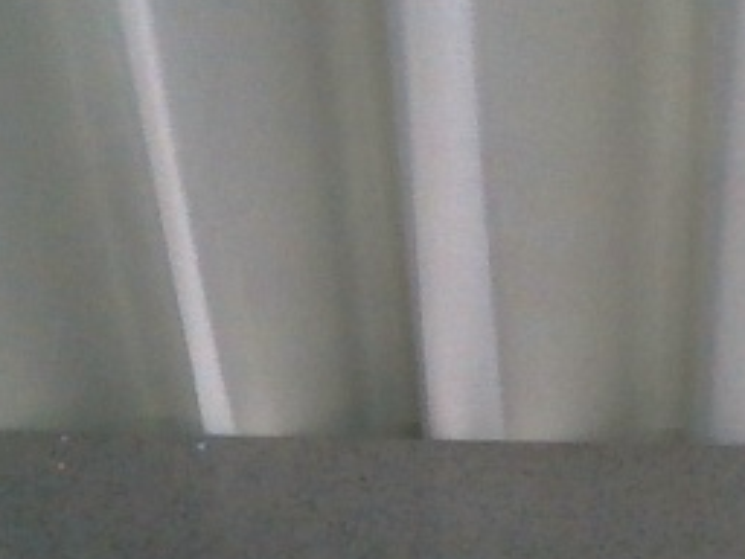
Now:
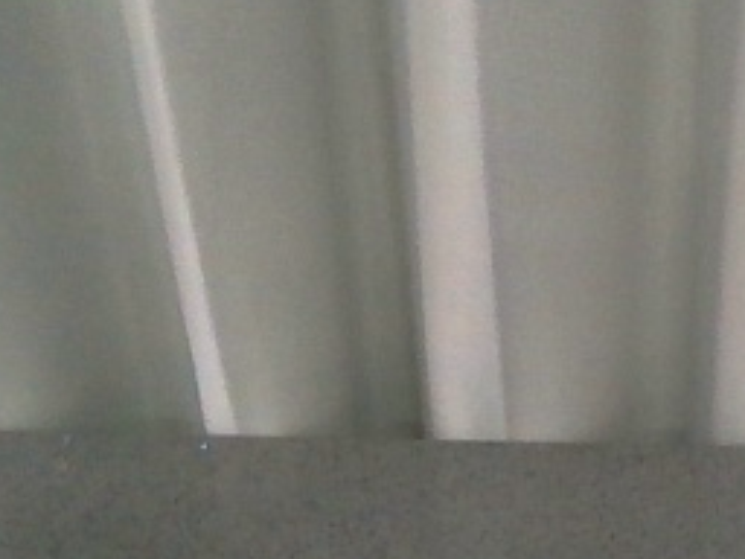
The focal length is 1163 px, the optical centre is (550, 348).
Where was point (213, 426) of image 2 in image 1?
[211, 426]
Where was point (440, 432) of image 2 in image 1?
[438, 431]
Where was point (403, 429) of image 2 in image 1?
[400, 428]
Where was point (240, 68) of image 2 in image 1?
[236, 68]
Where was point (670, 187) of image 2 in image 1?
[667, 187]
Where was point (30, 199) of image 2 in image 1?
[27, 199]
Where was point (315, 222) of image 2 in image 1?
[313, 222]
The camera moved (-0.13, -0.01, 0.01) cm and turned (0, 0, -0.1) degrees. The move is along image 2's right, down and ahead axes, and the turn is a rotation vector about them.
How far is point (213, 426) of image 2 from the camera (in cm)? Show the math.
Match in image 1: (211, 426)
Lens distortion: small
Without the rotation = (211, 426) rotated by (0, 0, 0.1) degrees = (211, 425)
Parallax in x = 211 − 213 = -2 px, too small to triangulate
Depth ≈ 67.7 cm
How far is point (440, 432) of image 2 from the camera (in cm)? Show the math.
Match in image 1: (438, 431)
Lens distortion: small
Without the rotation = (438, 431) rotated by (0, 0, 0.1) degrees = (438, 431)
Parallax in x = 438 − 440 = -2 px, too small to triangulate
Depth ≈ 66.9 cm
